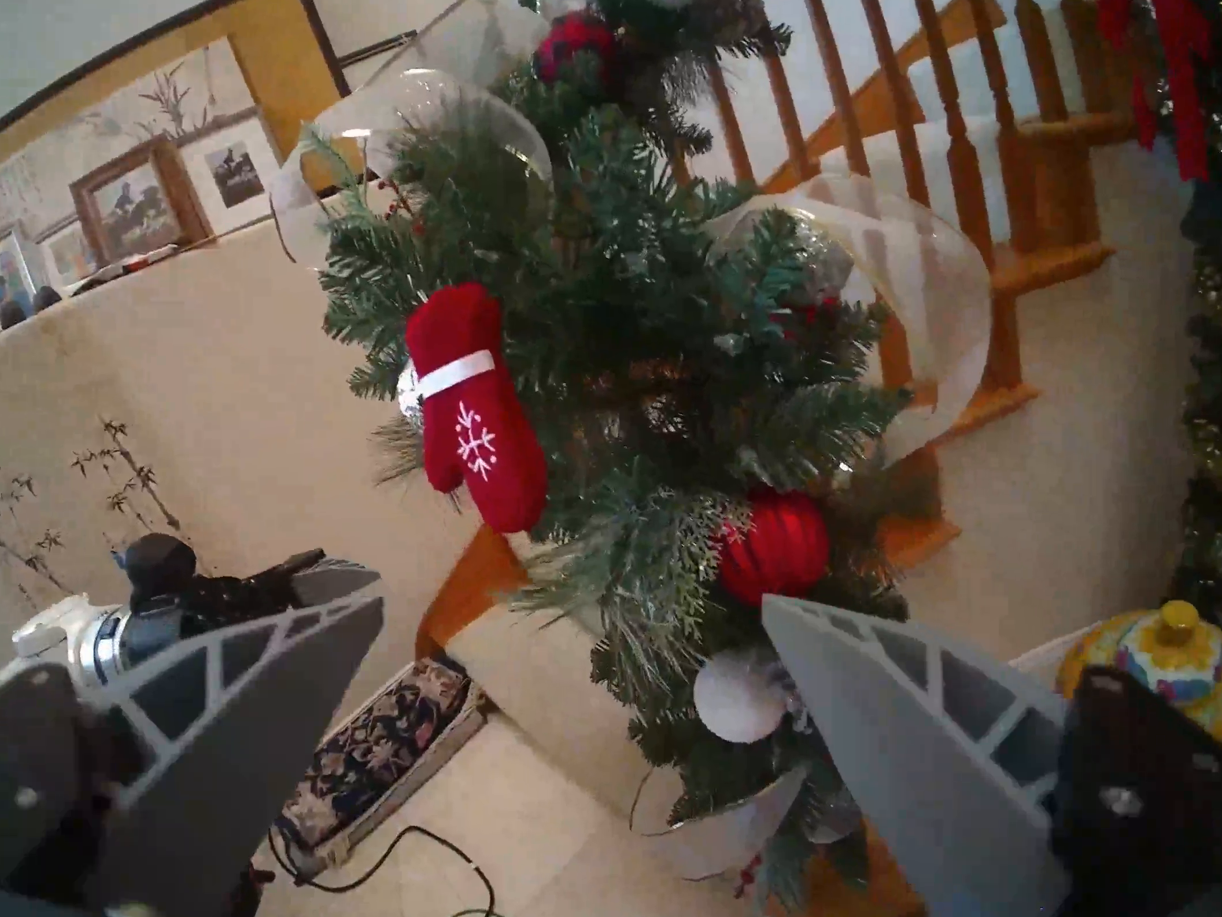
If this photo were flipped horizontally, which side of the red ball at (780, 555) would the ornament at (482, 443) appear on, left or right?
Answer: Right
If someone at the camera is told to take the rightmost of the two, which do they pick, the ornament or the red ball?
Answer: The red ball
